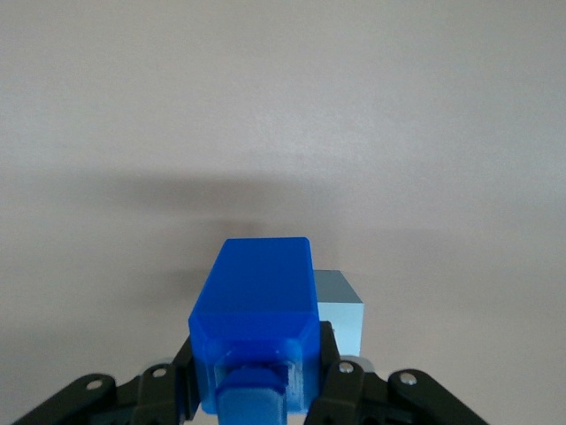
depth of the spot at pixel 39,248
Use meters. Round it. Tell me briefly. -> 0.31 m from the camera.
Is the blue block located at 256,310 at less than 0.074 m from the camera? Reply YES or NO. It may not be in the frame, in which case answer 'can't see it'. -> NO
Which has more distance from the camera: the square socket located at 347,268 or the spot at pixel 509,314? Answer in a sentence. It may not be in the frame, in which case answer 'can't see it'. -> can't see it
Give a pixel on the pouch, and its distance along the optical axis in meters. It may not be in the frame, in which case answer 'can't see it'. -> can't see it
